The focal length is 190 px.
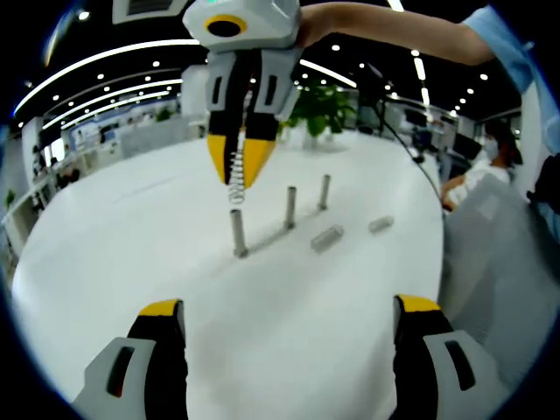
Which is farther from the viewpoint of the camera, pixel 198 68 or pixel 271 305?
pixel 198 68

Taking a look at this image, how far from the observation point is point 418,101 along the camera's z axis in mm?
3603

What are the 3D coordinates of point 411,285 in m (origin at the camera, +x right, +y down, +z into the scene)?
(0.147, 0.083, 0.168)

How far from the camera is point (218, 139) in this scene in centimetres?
14.3

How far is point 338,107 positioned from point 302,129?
17.2cm

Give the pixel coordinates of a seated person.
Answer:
[499, 149]

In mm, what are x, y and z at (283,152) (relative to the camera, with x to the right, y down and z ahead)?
(-7, -219, 635)

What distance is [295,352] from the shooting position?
0.12 metres

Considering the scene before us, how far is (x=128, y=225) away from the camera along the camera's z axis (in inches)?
9.30

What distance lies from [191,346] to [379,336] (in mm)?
161

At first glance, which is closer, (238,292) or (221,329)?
(221,329)

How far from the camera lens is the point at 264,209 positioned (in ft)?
0.98

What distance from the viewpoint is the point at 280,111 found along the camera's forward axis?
12.6cm

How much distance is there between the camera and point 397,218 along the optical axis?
294mm

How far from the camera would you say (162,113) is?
2119 millimetres

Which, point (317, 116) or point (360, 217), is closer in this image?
point (360, 217)

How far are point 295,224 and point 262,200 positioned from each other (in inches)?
3.43

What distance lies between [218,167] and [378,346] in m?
0.21
